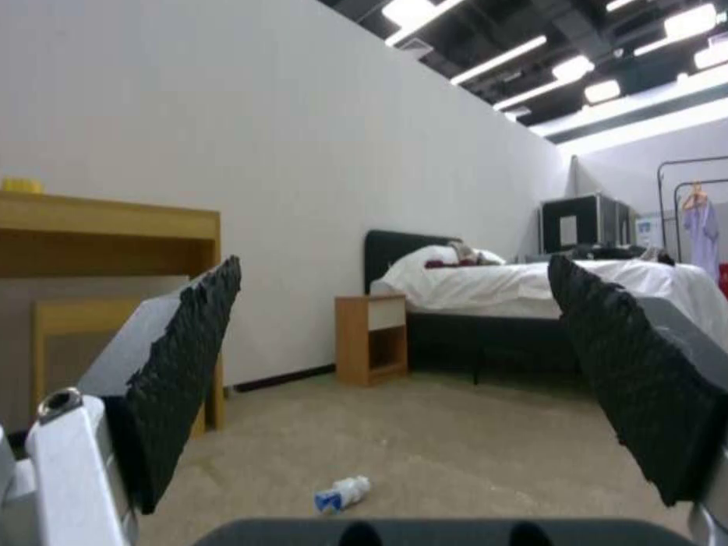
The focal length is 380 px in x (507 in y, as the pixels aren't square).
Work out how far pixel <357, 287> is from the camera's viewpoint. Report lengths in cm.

303.3 cm

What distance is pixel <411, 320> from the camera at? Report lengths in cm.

272.6 cm

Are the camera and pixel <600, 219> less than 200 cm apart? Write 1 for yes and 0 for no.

0

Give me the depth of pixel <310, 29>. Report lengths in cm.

274.4 cm

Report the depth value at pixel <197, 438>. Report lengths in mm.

1677 mm

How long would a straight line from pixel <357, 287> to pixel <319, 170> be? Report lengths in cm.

73.9 cm

